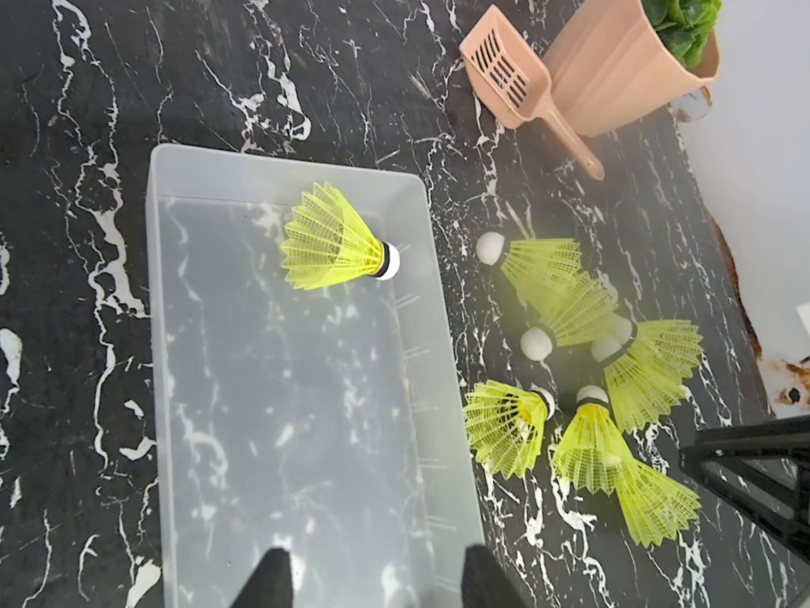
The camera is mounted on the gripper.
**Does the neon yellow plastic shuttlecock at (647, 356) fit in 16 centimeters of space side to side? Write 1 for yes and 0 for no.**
1

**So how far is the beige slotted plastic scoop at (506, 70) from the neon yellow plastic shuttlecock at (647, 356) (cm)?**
About 30.4 centimeters

